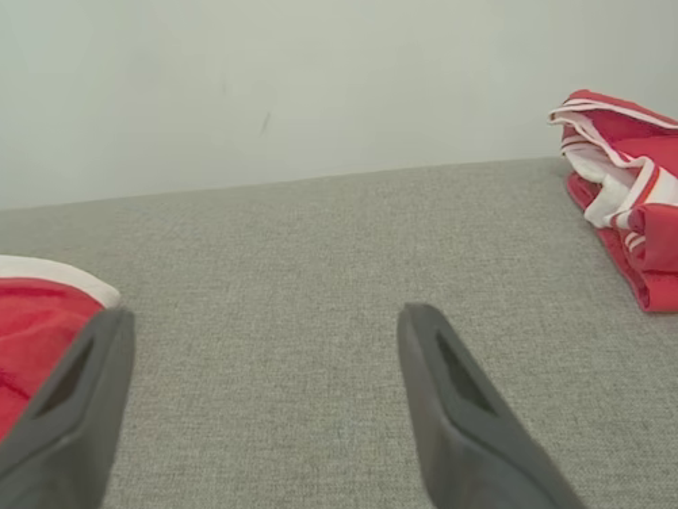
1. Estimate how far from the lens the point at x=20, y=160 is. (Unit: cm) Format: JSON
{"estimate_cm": 65.4}
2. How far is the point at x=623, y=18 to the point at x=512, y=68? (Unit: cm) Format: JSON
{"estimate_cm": 9.4}
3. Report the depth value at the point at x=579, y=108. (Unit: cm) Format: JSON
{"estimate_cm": 40.2}
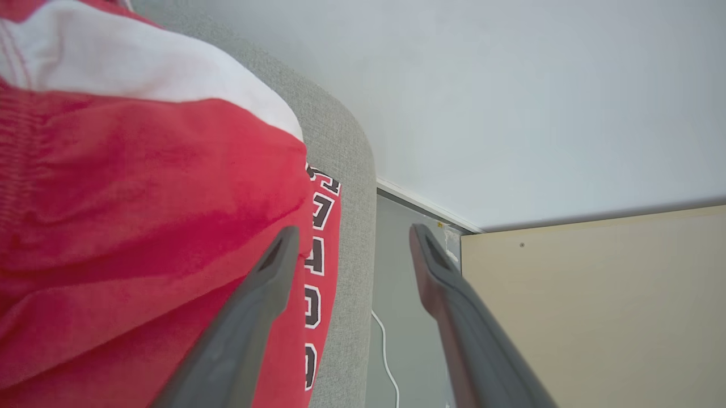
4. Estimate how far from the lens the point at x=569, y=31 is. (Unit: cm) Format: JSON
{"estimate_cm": 28.3}
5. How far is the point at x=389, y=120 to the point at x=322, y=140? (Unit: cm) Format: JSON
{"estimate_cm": 22.8}
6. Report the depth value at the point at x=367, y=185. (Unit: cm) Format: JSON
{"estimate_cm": 28.3}
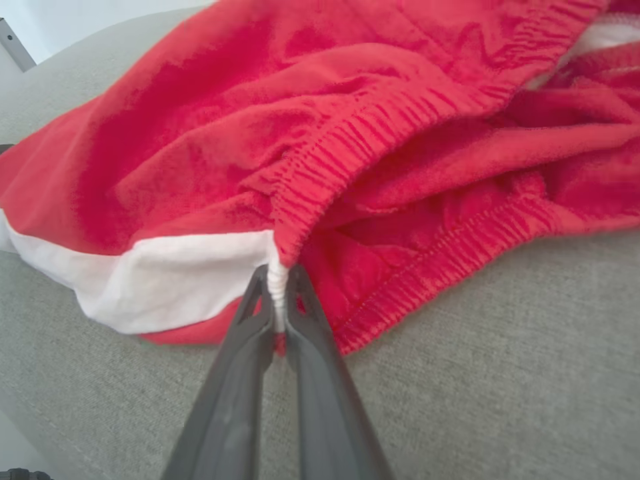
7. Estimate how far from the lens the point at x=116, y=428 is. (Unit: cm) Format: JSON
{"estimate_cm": 10.8}
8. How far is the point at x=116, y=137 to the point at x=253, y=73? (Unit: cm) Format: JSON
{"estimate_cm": 6.4}
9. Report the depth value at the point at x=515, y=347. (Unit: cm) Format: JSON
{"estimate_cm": 9.3}
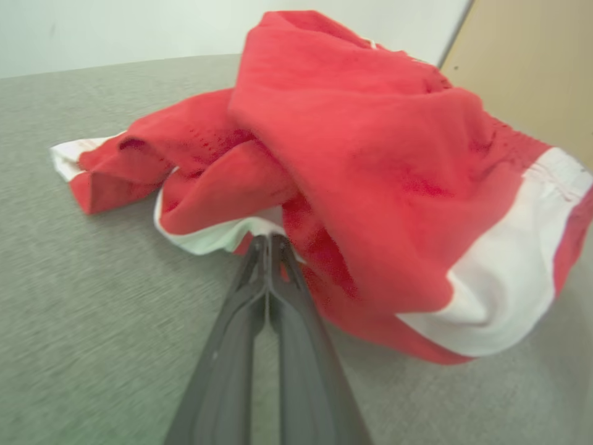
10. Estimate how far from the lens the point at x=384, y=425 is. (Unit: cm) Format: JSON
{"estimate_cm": 12.1}
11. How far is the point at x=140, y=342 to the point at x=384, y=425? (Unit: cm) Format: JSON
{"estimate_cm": 10.4}
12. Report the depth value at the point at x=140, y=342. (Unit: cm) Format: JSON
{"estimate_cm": 10.7}
